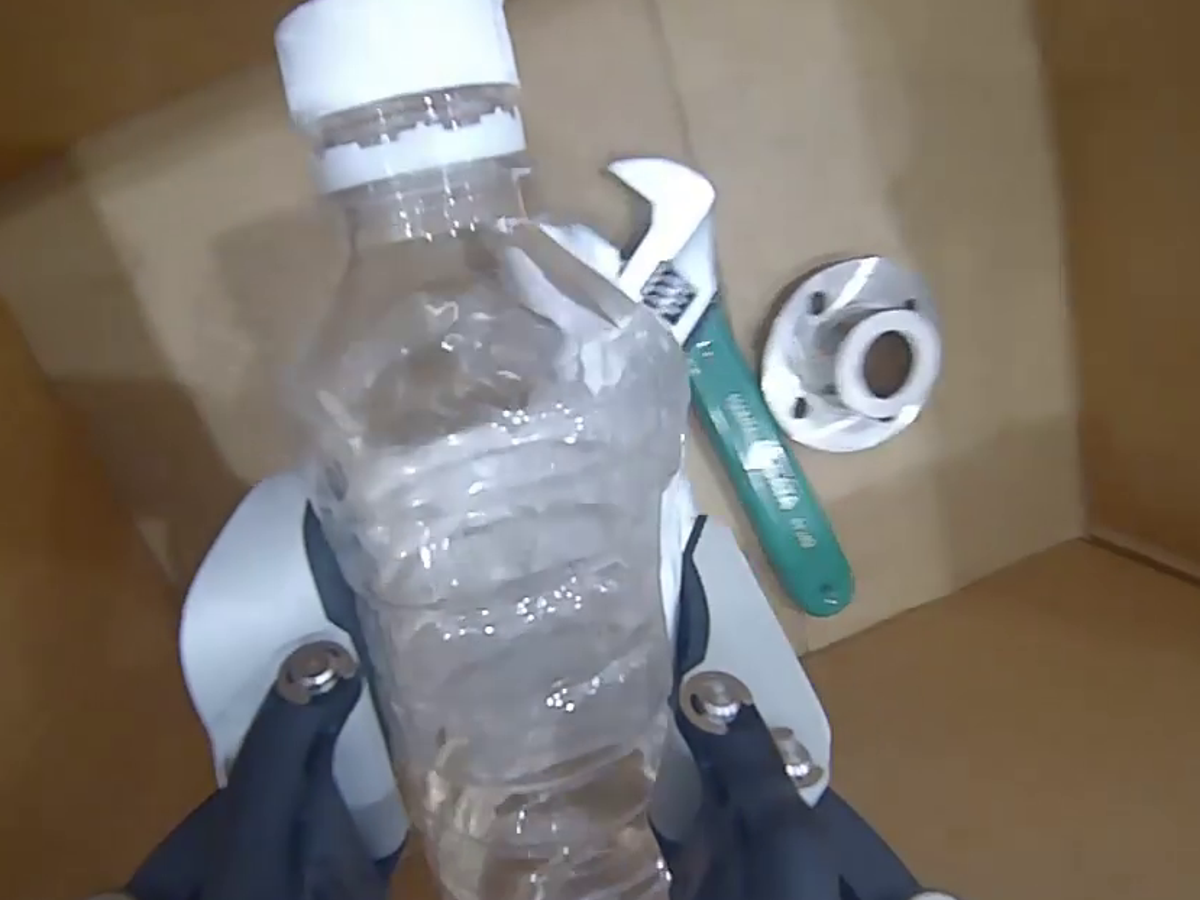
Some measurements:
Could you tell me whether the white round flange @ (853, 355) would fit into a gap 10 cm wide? Yes.
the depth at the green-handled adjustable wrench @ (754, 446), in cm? 20.7 cm.
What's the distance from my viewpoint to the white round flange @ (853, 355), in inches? 7.6 in.
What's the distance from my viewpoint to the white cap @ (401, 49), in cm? 8.0 cm.
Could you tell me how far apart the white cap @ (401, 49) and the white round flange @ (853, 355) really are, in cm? 15.6 cm.
